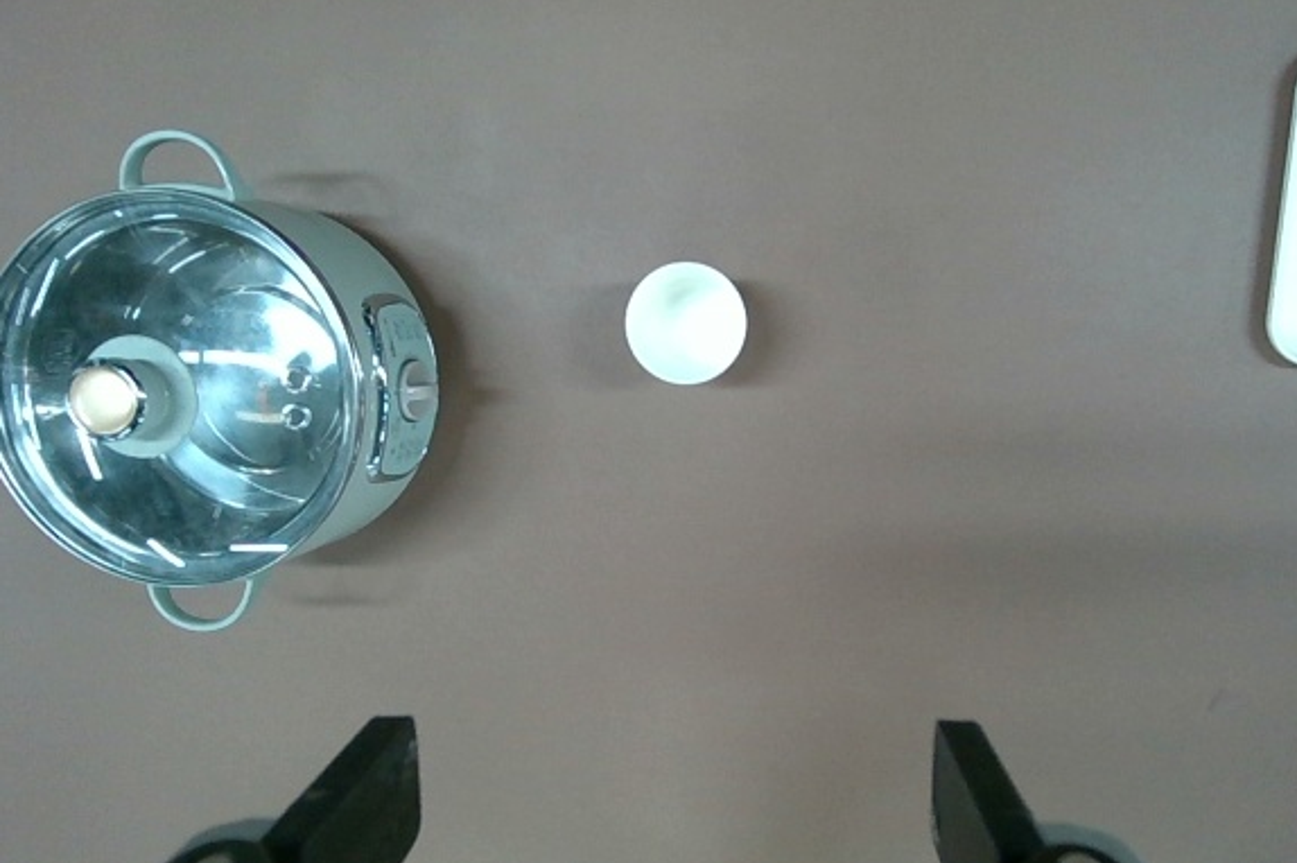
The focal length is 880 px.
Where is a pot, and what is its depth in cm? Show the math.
Pixel: (218, 360)
Edge pixels: (48, 533), (349, 231)
Apparent size = sqrt((349 - 48)^2 + (533 - 231)^2) = 426 px
Actual size ≈ 26.6 cm
Depth = focal length * actual size / apparent size = 880 * 26.6 / 426 = 54.9 cm
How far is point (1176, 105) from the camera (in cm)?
60.3
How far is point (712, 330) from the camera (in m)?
0.56
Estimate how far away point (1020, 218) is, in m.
0.62
